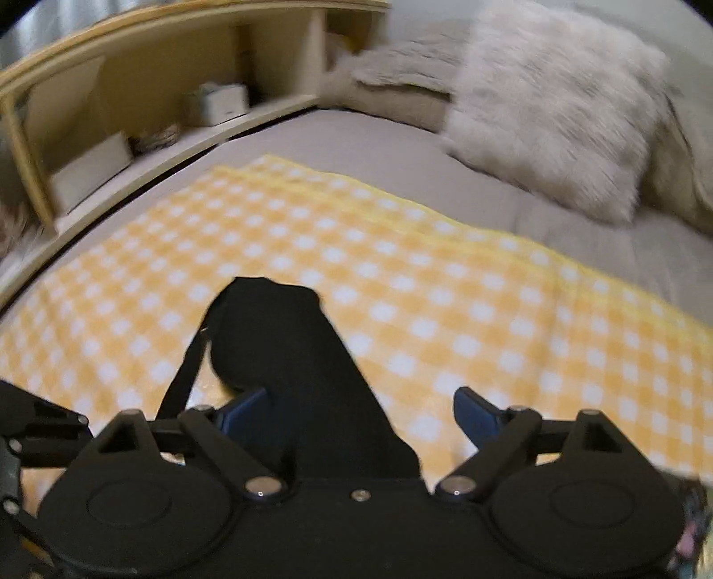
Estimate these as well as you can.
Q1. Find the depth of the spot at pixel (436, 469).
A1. 18.7 cm.

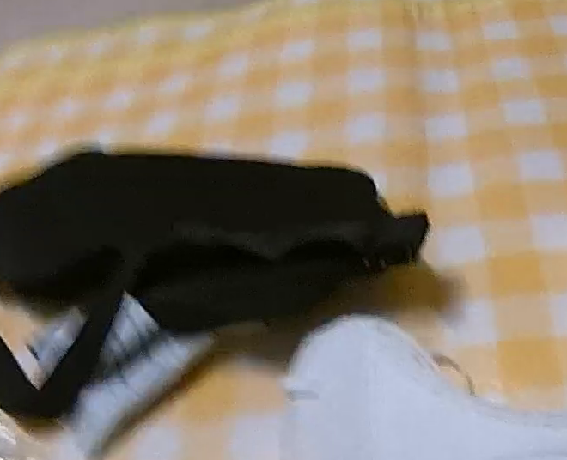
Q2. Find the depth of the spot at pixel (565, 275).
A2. 22.3 cm.

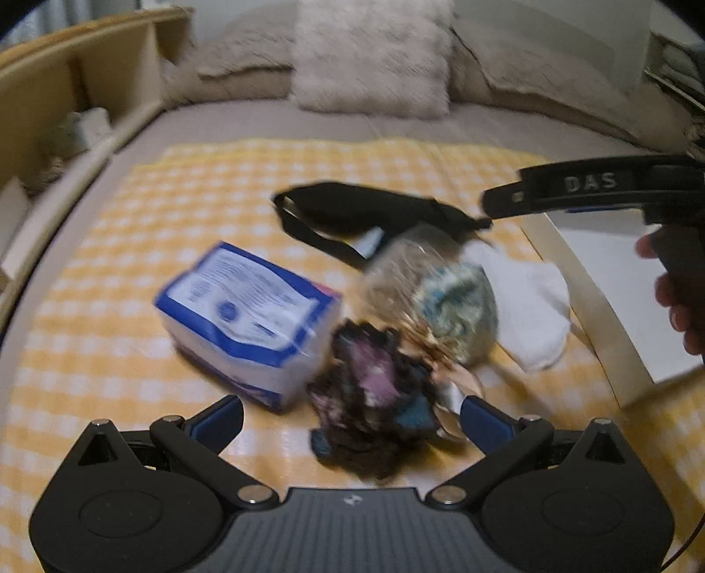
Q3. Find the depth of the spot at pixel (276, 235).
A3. 35.1 cm.

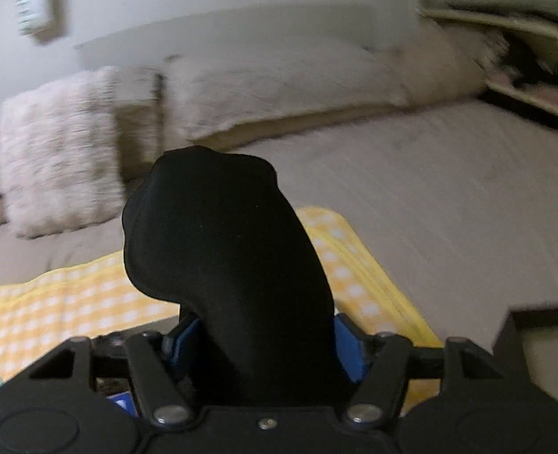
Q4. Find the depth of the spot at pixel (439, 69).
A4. 99.2 cm.

